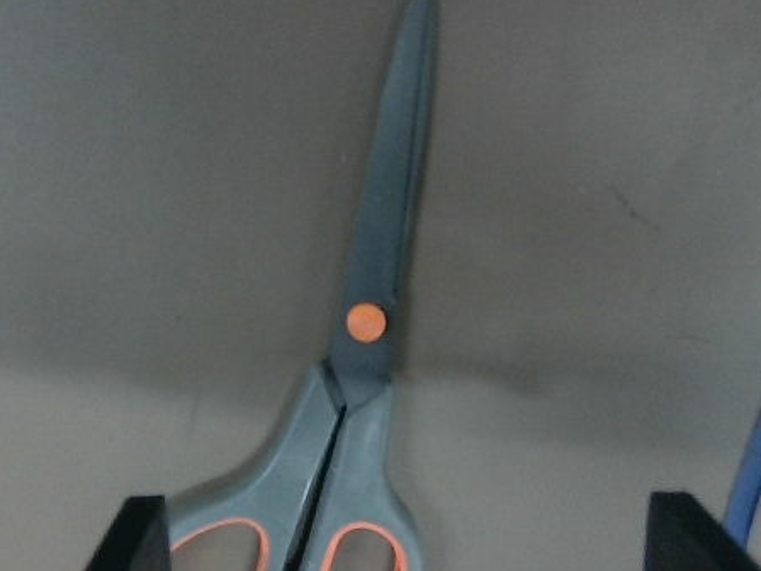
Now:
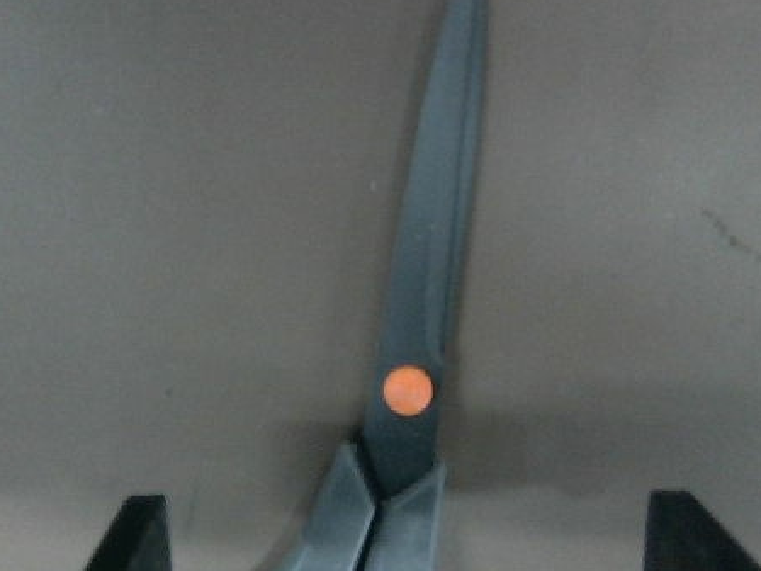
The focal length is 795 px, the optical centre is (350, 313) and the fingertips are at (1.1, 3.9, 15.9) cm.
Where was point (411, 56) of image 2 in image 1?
[376, 55]
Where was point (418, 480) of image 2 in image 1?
[373, 396]
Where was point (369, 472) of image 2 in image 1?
[333, 388]
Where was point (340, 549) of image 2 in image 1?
[309, 447]
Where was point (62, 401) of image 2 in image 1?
[94, 319]
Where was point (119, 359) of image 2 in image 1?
[140, 288]
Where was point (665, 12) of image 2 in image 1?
[580, 25]
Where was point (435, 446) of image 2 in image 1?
[387, 367]
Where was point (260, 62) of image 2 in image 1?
[255, 56]
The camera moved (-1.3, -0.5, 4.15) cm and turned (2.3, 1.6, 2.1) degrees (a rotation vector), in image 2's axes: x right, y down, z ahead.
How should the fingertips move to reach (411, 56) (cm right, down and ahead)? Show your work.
Match in image 1: (376, 55)
Lens distortion: small
Corrected for the turn = (376, 55) rotated by (-2.3, -1.6, -2.1) degrees = (345, 90)
Shift in x = 345 - 411 = -66 px
Pixels from centre = 345 - 350 = -5 px
Depth = (focal length × move right - pixels from centre × move ahead) / shift = (795 × (-1.3) - (-5) × 4.15) / (-66) = (-1033.5 - (-20.75)) / (-66) = -1012.75 / (-66) = 15.3 cm
Right of the camera = (x - centre x) × depth / focal length = (411 - 350) × 15.3 / 795 = 1.2 cm
Down from the camera = (y - centre y) × depth / focal length = (56 - 313) × 15.3 / 795 = -4.9 cm
From the fingertips = (right, down, depth) - fingertips = (1.2, -4.9, 15.3) - (1.1, 3.9, 15.9) = (0.1, -8.8, -0.6) cm
Would the fingertips close on that exact spot? no
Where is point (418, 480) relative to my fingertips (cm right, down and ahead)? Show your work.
Match in image 1: (373, 396)
Lens distortion: small
Corrected for the turn = (373, 396) rotated by (-2.3, -1.6, -2.1) degrees = (354, 428)
Shift in x = 354 - 418 = -64 px
Pixels from centre = 354 - 350 = 4 px
Depth = (focal length × move right - pixels from centre × move ahead) / shift = (795 × (-1.3) - 4 × 4.15) / (-64) = (-1033.5 - 16.6) / (-64) = -1050.1 / (-64) = 16.4 cm
Right of the camera = (x - centre x) × depth / focal length = (418 - 350) × 16.4 / 795 = 1.4 cm
Down from the camera = (y - centre y) × depth / focal length = (480 - 313) × 16.4 / 795 = 3.4 cm
From the fingertips = (right, down, depth) - fingertips = (1.4, 3.4, 16.4) - (1.1, 3.9, 15.9) = (0.3, -0.5, 0.5) cm
Would the fingertips close on that exact spot? maybe
